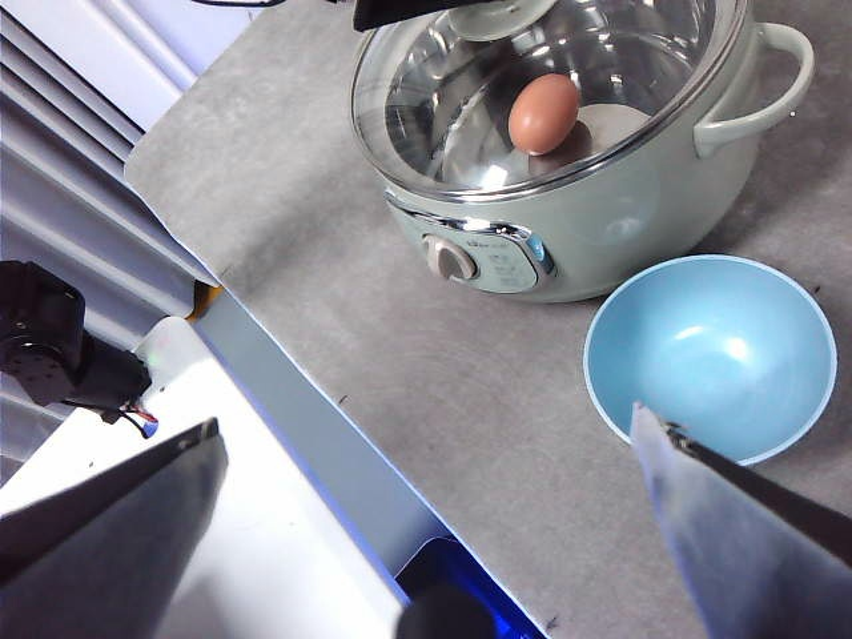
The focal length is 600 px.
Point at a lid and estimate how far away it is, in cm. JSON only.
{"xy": [439, 93], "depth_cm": 45.1}
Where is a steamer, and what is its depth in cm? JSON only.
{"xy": [586, 214], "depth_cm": 31.8}
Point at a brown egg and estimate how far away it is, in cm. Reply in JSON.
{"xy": [545, 112], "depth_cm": 39.5}
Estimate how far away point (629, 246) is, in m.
0.344
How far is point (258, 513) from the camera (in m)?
0.461
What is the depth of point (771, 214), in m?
0.388
